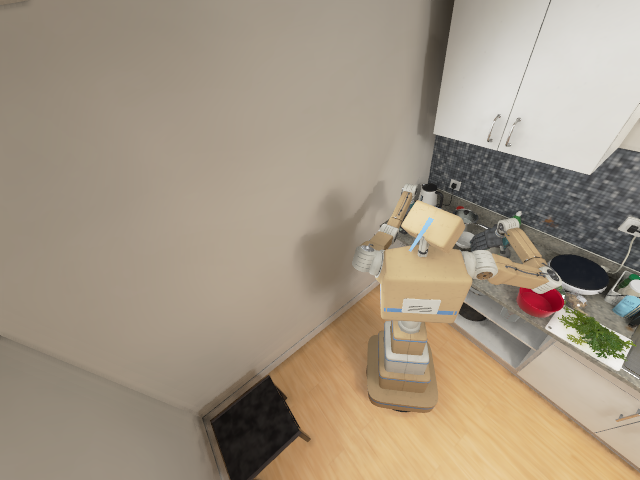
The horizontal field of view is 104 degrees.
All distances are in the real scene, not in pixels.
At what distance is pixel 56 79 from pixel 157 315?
1031mm

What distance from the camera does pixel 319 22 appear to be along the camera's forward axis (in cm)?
104.7

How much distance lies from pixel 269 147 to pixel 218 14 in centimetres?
48.5

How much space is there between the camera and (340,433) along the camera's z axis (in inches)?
74.07

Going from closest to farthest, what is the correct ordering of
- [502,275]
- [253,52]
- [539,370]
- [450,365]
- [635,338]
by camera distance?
[253,52] < [502,275] < [635,338] < [539,370] < [450,365]

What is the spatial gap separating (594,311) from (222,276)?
2093mm

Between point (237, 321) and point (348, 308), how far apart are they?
1248 mm

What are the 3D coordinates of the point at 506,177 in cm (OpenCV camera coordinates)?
(127.6, -42.8, 171.0)

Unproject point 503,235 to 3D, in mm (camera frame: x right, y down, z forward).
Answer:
(1010, -25, 1376)

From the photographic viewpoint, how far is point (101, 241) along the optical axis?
97.6 centimetres

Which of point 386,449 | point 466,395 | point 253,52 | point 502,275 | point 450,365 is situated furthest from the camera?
point 450,365

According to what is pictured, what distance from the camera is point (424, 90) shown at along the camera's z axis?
163.5 cm

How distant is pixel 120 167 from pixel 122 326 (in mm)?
783

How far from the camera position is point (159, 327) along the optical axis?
1337 mm

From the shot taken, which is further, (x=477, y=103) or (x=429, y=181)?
(x=429, y=181)

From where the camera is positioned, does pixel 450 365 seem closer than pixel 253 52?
No

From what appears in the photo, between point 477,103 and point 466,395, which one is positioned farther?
point 466,395

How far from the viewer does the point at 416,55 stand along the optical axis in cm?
144.7

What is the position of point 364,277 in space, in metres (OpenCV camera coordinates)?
(0.441, 0.371, 2.477)

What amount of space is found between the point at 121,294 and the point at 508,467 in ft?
8.195

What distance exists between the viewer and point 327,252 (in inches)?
74.73

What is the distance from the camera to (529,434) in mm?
1714

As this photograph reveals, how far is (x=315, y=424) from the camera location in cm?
194.5
